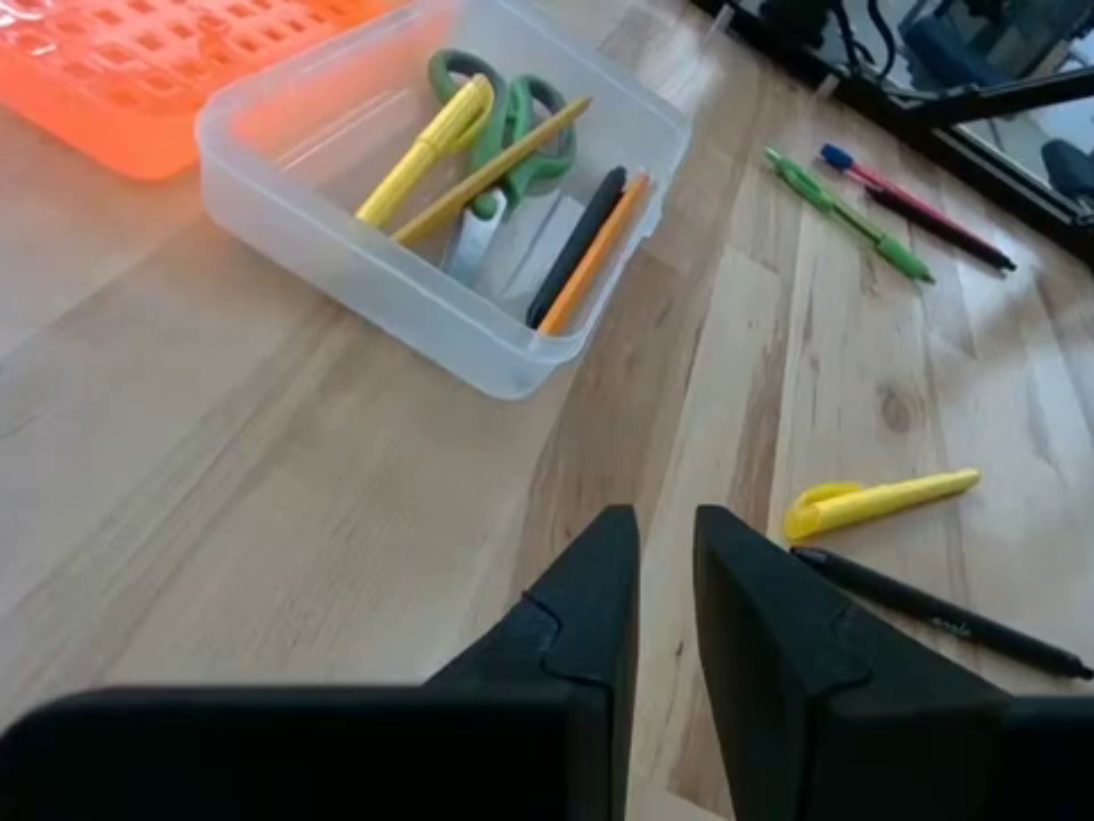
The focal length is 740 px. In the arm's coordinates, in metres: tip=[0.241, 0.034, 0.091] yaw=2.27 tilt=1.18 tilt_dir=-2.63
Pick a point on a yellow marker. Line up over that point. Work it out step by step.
Yellow marker: at (833, 505)
Where the gripper would land: (471, 770)
Offset right in the image ≈ 0.125 m
Offset up in the image ≈ 0.113 m
Image right, in the arm's axes = (cos(yaw), sin(yaw)) = (cos(2.27), sin(2.27)) = (-0.644, 0.765)
Image up, in the arm's axes = (-sin(yaw), cos(yaw)) = (-0.765, -0.644)
Move = offset right × image right + offset up × image up = 0.125 × (-0.644, 0.765) + 0.113 × (-0.765, -0.644) = (-0.167, 0.023) m
New position = tip + move = (0.241, 0.034) + (-0.167, 0.023) = (0.074, 0.057) m
Distance to move = √((-0.167)² + 0.023²) = 0.169 m
Lined up to begin with (within 0.02 m)? 0.169 ≥ 0.02, so no
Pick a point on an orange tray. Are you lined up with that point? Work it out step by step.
Orange tray: at (108, 67)
Where the gripper would land: (471, 770)
Offset right in the image ≈ -0.166 m
Offset up in the image ≈ 0.200 m
Image right, in the arm's axes = (cos(yaw), sin(yaw)) = (cos(2.27), sin(2.27)) = (-0.644, 0.765)
Image up, in the arm's axes = (-sin(yaw), cos(yaw)) = (-0.765, -0.644)
Move = offset right × image right + offset up × image up = -0.166 × (-0.644, 0.765) + 0.200 × (-0.765, -0.644) = (-0.046, -0.256) m
New position = tip + move = (0.241, 0.034) + (-0.046, -0.256) = (0.195, -0.222) m
Distance to move = √((-0.046)² + (-0.256)²) = 0.260 m
Lined up (within 0.02 m)? 0.260 ≥ 0.02, so no
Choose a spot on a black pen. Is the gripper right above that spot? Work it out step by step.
Black pen: at (953, 619)
Where the gripper would land: (471, 770)
Offset right in the image ≈ 0.180 m
Offset up in the image ≈ 0.082 m
Image right, in the arm's axes = (cos(yaw), sin(yaw)) = (cos(2.27), sin(2.27)) = (-0.644, 0.765)
Image up, in the arm's axes = (-sin(yaw), cos(yaw)) = (-0.765, -0.644)
Move = offset right × image right + offset up × image up = 0.180 × (-0.644, 0.765) + 0.082 × (-0.765, -0.644) = (-0.179, 0.085) m
New position = tip + move = (0.241, 0.034) + (-0.179, 0.085) = (0.062, 0.119) m
Distance to move = √((-0.179)² + 0.085²) = 0.198 m
Lined up (within 0.02 m)? 0.198 ≥ 0.02, so no
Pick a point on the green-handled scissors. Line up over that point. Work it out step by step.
Green-handled scissors: at (527, 92)
Where the gripper would land: (471, 770)
Offset right in the image ≈ -0.024 m (as if seen from straight overhead; perspective puts the point's pixel right of the landing spot)
Offset up in the image ≈ 0.304 m
Image right, in the arm's axes = (cos(yaw), sin(yaw)) = (cos(2.27), sin(2.27)) = (-0.644, 0.765)
Image up, in the arm's axes = (-sin(yaw), cos(yaw)) = (-0.765, -0.644)
Move = offset right × image right + offset up × image up = -0.024 × (-0.644, 0.765) + 0.304 × (-0.765, -0.644) = (-0.217, -0.214) m
New position = tip + move = (0.241, 0.034) + (-0.217, -0.214) = (0.024, -0.180) m
Distance to move = √((-0.217)² + (-0.214)²) = 0.305 m
Lined up to begin with (within 0.02 m)? 0.305 ≥ 0.02, so no
